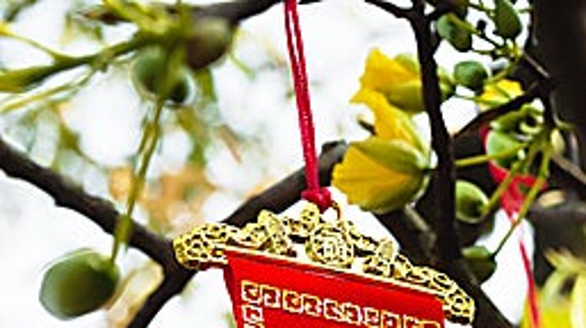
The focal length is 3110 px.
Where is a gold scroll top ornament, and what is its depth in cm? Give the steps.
Position in the image: (320, 251)
Edge pixels: (174, 240), (470, 299)
Span in pixels = sqrt((470 - 174)^2 + (299 - 240)^2) = 302 px
Real span: about 6.5 cm
Distance = focal length * real span / span in pixels = 3110 * 6.5 / 302 = 66.9 cm
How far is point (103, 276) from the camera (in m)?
0.693
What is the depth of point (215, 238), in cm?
64.9
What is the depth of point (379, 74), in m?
0.775
